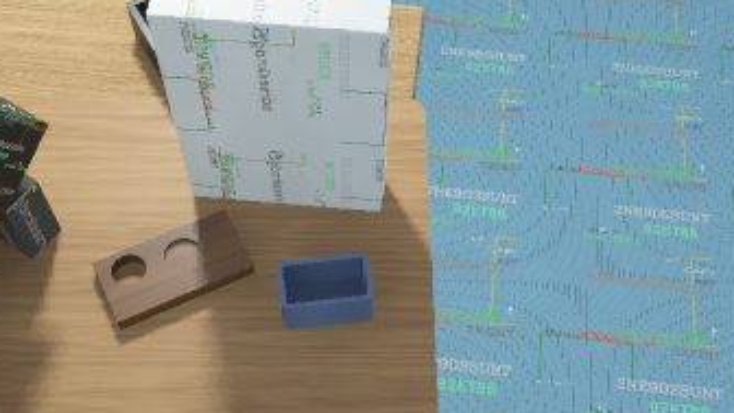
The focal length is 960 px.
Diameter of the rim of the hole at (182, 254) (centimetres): 3
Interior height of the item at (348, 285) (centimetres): 3
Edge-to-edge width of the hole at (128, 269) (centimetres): 3
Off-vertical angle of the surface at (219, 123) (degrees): 0
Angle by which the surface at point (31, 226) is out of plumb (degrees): 0
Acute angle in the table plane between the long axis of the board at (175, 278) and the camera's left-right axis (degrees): 27
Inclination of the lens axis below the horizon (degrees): 56
